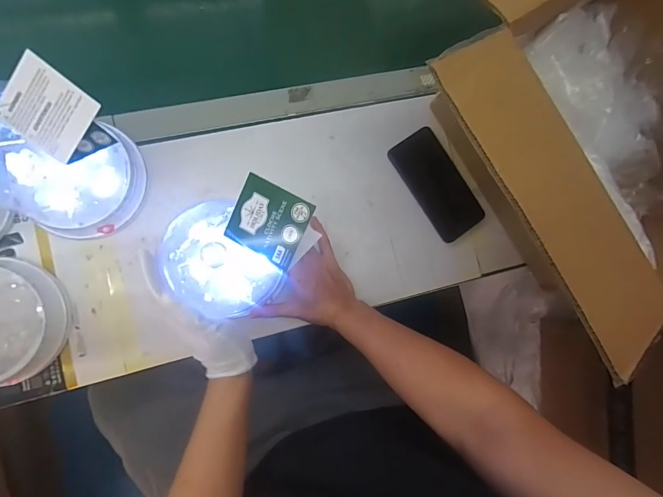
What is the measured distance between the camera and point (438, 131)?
1.890 feet

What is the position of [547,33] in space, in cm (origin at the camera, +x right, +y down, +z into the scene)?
(29.3, -29.1, 52.0)

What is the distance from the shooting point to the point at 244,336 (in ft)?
1.349

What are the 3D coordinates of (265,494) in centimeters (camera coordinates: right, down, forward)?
(-6.6, 24.4, 38.1)

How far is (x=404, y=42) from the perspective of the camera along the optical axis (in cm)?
65.4

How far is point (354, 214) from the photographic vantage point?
572mm

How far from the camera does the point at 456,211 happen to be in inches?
22.89

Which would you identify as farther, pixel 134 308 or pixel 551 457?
pixel 134 308

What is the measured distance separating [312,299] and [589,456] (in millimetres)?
318

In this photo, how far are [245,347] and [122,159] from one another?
11.40 inches

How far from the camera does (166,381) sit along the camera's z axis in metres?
0.589

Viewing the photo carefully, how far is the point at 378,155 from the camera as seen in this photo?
57.7 centimetres

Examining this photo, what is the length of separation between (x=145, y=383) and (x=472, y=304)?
2.408 ft

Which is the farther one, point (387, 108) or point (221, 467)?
point (387, 108)

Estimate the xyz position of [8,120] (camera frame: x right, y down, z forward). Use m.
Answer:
(-0.270, -0.107, 0.321)

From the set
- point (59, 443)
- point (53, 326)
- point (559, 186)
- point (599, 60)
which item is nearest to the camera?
point (559, 186)

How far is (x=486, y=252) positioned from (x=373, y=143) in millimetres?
238

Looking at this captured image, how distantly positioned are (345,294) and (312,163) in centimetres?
19.5

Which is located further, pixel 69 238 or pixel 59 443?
pixel 59 443

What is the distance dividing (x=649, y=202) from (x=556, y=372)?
16.20 inches

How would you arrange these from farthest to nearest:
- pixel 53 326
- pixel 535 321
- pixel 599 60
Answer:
pixel 535 321 > pixel 599 60 > pixel 53 326

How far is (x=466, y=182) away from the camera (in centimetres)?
58.4

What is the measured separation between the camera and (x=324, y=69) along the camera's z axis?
85.4 centimetres
